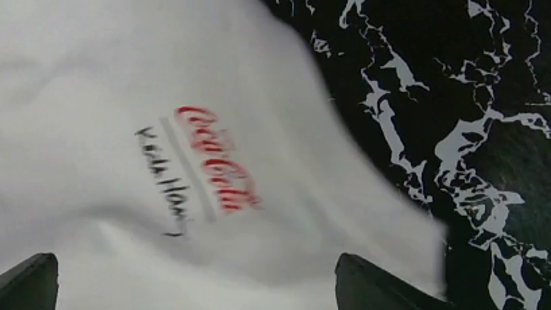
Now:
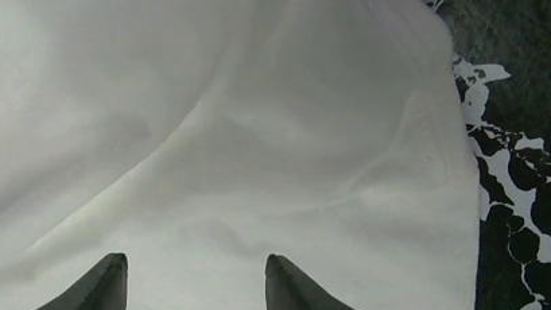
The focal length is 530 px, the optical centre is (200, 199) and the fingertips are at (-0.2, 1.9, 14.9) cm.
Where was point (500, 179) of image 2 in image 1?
[514, 278]
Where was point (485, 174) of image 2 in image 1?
[503, 272]
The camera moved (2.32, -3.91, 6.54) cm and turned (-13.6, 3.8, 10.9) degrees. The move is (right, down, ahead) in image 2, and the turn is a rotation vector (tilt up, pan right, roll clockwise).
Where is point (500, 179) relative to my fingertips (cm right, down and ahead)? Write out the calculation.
Match in image 1: (514, 278)
Lens distortion: small
Corrected for the turn = (514, 278) rotated by (13.6, -3.8, -10.9) degrees = (467, 96)
Parallax in y = 96 - 179 = -83 px
Pixels from centre = 96 - 199 = -103 px
Depth = (focal length · move down - pixels from centre · move ahead) / parallax = (530 · (-3.91) - (-103) · 6.54) / (-83) = (-2072.3 - (-673.62)) / (-83) = -1398.68 / (-83) = 16.9 cm
Right of the camera = (x - centre x) · depth / focal length = (500 - 200) · 16.9 / 530 = 9.6 cm
Down from the camera = (y - centre y) · depth / focal length = (179 - 199) · 16.9 / 530 = -0.6 cm
Offset = (right, down, depth) - fingertips = (9.6, -0.6, 16.9) - (-0.2, 1.9, 14.9) = (9.8, -2.5, 2.0) cm
Between the fingers? no
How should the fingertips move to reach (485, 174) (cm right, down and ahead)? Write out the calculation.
Match in image 1: (503, 272)
Lens distortion: small
Corrected for the turn = (503, 272) rotated by (13.6, -3.8, -10.9) degrees = (457, 92)
Parallax in y = 92 - 174 = -82 px
Pixels from centre = 92 - 199 = -107 px
Depth = (focal length · move down - pixels from centre · move ahead) / parallax = (530 · (-3.91) - (-107) · 6.54) / (-82) = (-2072.3 - (-699.78)) / (-82) = -1372.52 / (-82) = 16.7 cm
Right of the camera = (x - centre x) · depth / focal length = (485 - 200) · 16.7 / 530 = 9.0 cm
Down from the camera = (y - centre y) · depth / focal length = (174 - 199) · 16.7 / 530 = -0.8 cm
Offset = (right, down, depth) - fingertips = (9.0, -0.8, 16.7) - (-0.2, 1.9, 14.9) = (9.2, -2.7, 1.8) cm
Between the fingers? no
